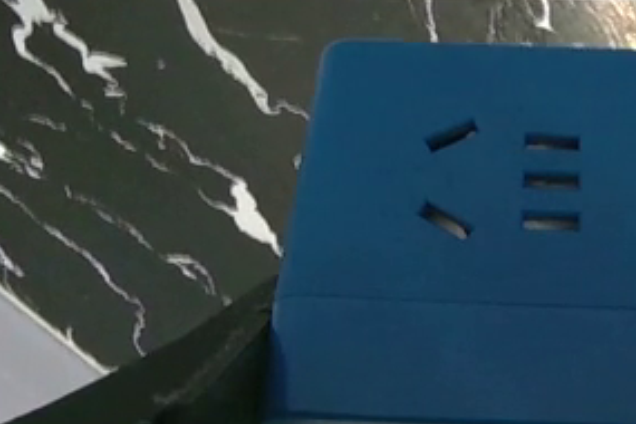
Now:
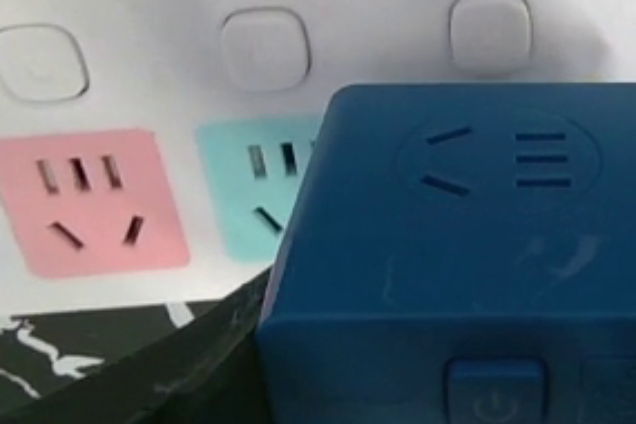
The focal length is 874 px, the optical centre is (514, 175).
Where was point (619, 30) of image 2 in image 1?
out of view
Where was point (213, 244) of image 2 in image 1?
out of view
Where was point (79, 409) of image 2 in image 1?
on the gripper
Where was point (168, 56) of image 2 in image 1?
out of view
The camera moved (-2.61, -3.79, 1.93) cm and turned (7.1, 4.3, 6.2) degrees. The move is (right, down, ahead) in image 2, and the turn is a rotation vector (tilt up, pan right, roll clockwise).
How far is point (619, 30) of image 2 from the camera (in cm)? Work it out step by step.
In image 1: out of view, so can't triangulate
Estimated depth ≈ 16.3 cm
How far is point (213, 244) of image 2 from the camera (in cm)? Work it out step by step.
In image 1: out of view, so can't triangulate
Estimated depth ≈ 18.2 cm
